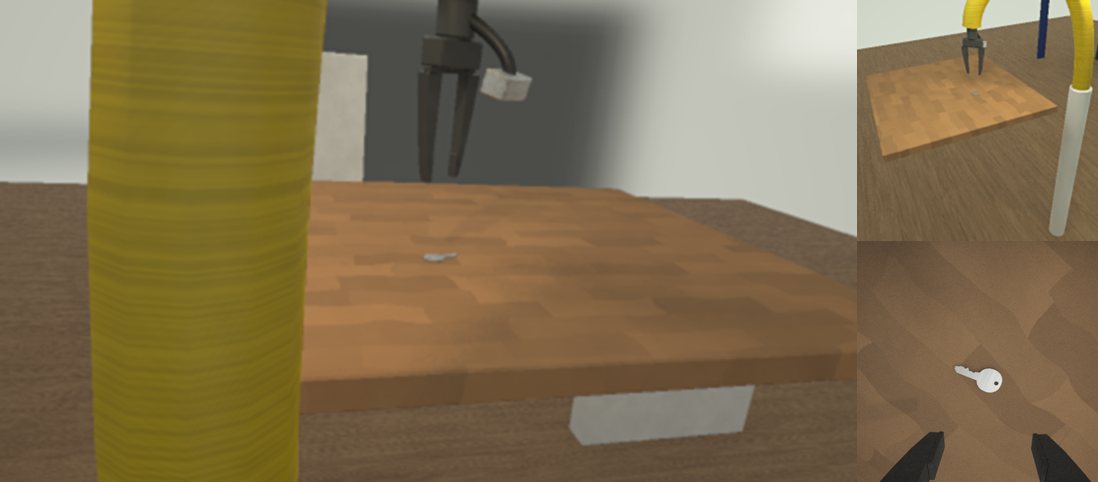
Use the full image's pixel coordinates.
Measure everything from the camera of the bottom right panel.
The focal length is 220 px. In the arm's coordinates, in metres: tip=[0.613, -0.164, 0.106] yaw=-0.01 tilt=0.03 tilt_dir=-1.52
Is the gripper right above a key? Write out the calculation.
Key: pixel (983, 377)
Going straight down, the gripper lands at: (989, 381)
Error right in the picture ≈ -0.005 m
Error up in the picture ≈ 0.003 m
Picture right, in the arm's axes = (cos(yaw), sin(yaw)) = (cos(-0.01), sin(-0.01)) = (1.000, -0.010)
Picture up, in the arm's axes = (-sin(yaw), cos(yaw)) = (0.010, 1.000)
Move = error right × picture right + error up × picture up = -0.005 × (1.000, -0.010) + 0.003 × (0.010, 1.000) = (-0.005, 0.003) m
New position = tip + move = (0.613, -0.164) + (-0.005, 0.003) = (0.608, -0.161) m
Length of the move = √((-0.005)² + 0.003²) = 0.006 m
Lined up (within 0.02 m)? 0.006 < 0.02, so yes
